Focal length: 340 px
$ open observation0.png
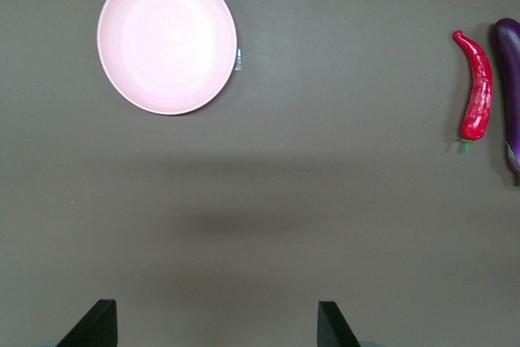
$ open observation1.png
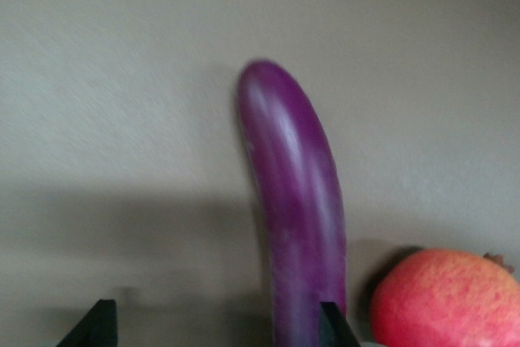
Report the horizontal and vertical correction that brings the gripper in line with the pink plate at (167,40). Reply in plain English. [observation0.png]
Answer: 3.8 inches to the left and 9.2 inches up, then it's aligned.
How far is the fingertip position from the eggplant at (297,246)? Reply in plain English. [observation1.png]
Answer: 1.9 inches away.
